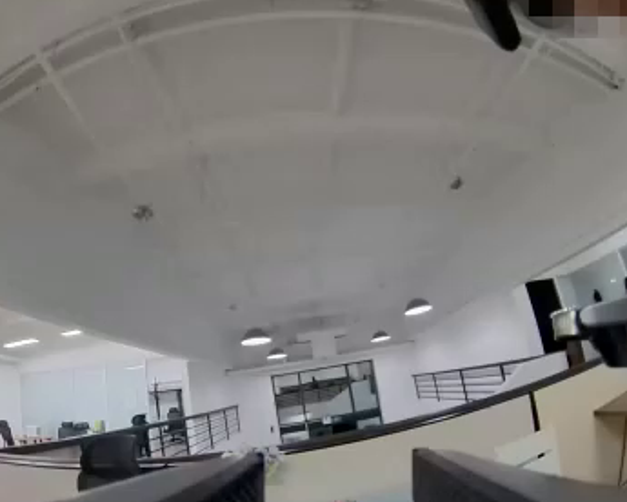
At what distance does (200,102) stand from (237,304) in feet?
11.986

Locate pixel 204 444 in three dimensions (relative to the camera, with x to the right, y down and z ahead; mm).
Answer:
(-2371, 3874, 4546)

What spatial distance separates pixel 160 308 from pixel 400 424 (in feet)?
12.510

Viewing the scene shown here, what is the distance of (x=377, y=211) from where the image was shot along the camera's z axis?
11.945 feet

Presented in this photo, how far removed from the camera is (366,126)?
2734mm

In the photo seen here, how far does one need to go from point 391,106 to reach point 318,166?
3.167ft

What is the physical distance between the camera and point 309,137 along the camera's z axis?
9.123 ft

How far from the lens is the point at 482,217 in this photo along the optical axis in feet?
12.200

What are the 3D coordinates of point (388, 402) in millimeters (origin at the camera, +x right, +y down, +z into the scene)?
(1883, 3761, 5980)

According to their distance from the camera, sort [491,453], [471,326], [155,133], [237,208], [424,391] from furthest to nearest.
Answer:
[424,391], [471,326], [237,208], [155,133], [491,453]

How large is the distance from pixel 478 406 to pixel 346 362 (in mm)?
6081

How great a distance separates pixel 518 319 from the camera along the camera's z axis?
12.667 ft

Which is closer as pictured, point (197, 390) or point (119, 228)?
point (119, 228)

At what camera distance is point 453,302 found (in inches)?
209.49

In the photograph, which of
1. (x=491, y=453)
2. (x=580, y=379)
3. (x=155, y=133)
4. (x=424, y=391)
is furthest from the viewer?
(x=424, y=391)

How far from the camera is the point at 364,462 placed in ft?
2.923

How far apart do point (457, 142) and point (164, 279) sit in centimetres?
417.2

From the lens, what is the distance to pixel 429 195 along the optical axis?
3.457 m

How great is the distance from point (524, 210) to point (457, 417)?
363.9 centimetres

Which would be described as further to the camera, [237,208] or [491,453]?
[237,208]

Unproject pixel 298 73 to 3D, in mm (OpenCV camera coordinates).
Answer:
(-136, -1531, 2279)

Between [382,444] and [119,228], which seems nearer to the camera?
[382,444]

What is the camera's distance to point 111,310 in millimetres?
2791
